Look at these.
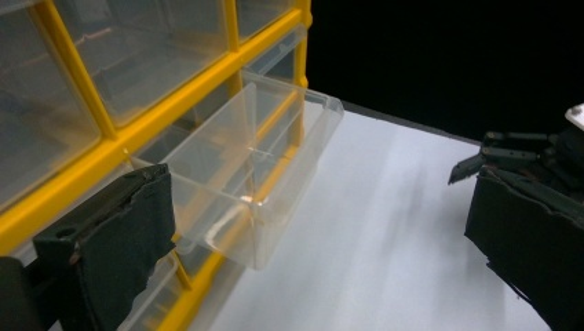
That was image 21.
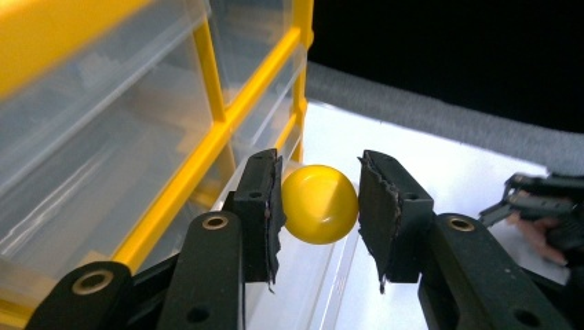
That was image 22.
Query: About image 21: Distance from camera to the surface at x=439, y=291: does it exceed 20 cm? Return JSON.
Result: {"estimate": true}
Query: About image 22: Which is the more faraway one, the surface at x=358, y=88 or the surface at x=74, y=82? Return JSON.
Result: {"estimate": "surface at x=358, y=88"}
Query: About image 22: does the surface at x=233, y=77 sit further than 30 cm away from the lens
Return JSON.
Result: {"estimate": false}
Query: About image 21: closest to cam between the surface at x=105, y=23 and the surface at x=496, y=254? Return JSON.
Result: {"estimate": "surface at x=496, y=254"}
